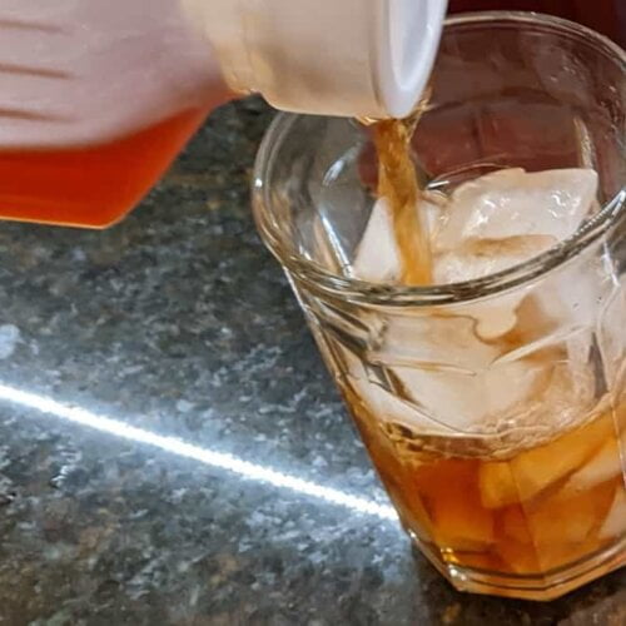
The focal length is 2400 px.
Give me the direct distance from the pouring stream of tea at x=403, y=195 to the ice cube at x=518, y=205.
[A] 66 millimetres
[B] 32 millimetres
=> B
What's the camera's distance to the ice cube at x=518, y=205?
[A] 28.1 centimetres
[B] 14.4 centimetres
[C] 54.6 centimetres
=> C
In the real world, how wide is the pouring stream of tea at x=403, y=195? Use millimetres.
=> 9 millimetres
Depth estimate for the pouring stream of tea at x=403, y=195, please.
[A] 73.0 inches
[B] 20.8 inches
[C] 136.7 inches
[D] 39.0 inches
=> B
